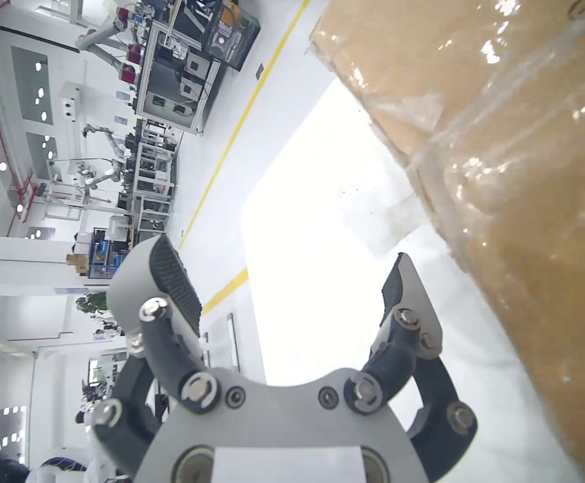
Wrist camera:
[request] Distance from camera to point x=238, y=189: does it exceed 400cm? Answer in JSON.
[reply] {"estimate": false}
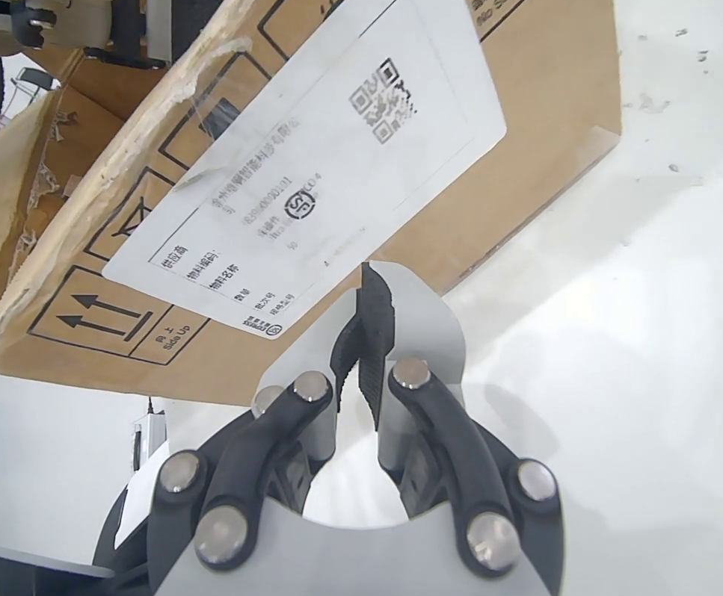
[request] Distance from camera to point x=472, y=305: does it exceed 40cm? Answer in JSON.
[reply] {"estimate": false}
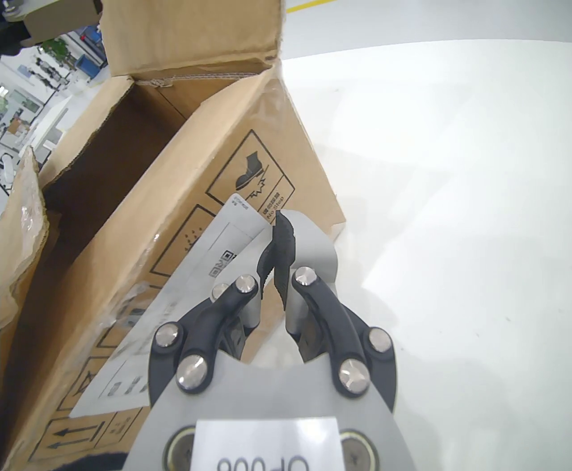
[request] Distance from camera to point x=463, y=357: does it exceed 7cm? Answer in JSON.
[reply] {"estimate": true}
